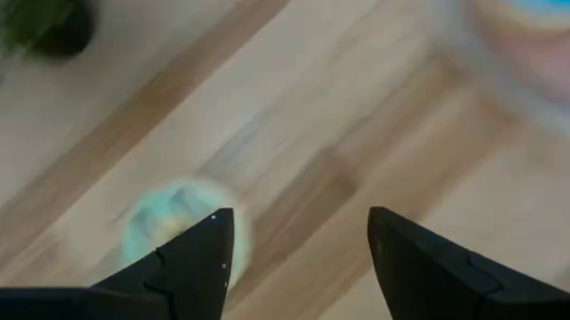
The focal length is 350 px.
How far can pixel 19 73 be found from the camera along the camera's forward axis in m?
0.248

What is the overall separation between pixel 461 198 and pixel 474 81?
82mm

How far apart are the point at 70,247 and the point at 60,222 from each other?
19mm

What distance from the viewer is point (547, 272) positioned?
0.236 meters

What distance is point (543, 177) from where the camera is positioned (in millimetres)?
242

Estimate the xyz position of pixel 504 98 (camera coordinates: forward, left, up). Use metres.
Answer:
(0.245, -0.152, 0.043)

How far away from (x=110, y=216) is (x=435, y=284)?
0.745 ft

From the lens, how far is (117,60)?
0.250m

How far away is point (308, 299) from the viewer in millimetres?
233

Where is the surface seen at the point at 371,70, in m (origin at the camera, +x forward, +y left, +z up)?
(0.249, -0.061, 0.063)

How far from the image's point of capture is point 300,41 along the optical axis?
251mm

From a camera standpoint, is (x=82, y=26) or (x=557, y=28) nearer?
(x=557, y=28)

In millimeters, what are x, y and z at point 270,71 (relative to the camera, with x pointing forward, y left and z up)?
(249, 11, 63)

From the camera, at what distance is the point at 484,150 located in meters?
0.244

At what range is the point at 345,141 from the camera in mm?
244

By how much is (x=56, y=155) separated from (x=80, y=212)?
0.045 m

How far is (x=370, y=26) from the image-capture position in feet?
0.827

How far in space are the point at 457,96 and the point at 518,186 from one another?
0.074m

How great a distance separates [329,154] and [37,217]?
0.693 ft
